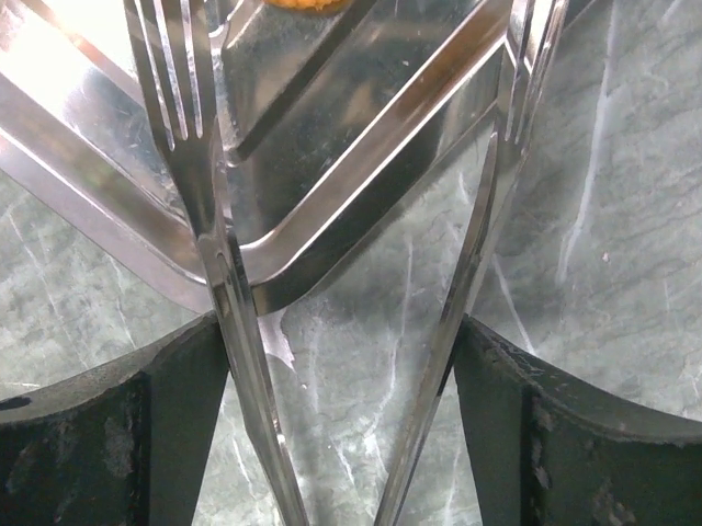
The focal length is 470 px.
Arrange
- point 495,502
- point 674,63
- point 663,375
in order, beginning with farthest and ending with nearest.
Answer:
point 663,375 → point 674,63 → point 495,502

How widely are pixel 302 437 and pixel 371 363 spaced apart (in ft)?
0.145

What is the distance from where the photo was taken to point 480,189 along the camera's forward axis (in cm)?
14.3

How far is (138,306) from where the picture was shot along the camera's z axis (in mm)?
168

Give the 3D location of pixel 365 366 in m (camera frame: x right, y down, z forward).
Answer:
(0.005, 0.037, 0.169)

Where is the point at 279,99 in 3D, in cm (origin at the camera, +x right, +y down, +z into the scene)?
(-2.1, -4.7, 13.7)

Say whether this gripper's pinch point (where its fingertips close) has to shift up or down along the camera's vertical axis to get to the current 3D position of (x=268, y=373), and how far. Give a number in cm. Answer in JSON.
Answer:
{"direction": "down", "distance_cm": 2.1}

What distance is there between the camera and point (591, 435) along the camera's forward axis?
0.199 ft

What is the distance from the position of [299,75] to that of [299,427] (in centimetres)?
12.6

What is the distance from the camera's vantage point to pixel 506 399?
0.095 metres

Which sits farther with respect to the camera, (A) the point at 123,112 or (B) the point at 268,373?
(B) the point at 268,373

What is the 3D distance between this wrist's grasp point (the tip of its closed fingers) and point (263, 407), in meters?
0.052

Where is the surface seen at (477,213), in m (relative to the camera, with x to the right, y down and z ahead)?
(0.039, -0.015, 0.145)

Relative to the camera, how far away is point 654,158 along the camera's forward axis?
13.5 cm

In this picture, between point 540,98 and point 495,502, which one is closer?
point 495,502

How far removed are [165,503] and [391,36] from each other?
12.7 cm

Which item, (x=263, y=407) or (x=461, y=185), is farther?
(x=263, y=407)

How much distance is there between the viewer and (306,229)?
0.481ft

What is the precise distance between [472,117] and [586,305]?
7.3cm

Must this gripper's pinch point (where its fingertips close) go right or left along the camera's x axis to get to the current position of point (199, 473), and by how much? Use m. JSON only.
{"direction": "left", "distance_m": 0.036}

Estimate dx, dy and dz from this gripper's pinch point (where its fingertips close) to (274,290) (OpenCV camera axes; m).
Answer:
(-0.021, -0.010, 0.001)

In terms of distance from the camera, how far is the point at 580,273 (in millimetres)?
150

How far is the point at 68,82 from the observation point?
0.140 metres

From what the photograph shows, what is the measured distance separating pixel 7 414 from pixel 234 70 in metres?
0.103

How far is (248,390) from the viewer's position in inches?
6.51

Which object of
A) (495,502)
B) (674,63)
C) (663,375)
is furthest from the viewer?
(663,375)

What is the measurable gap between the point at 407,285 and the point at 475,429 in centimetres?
5.3
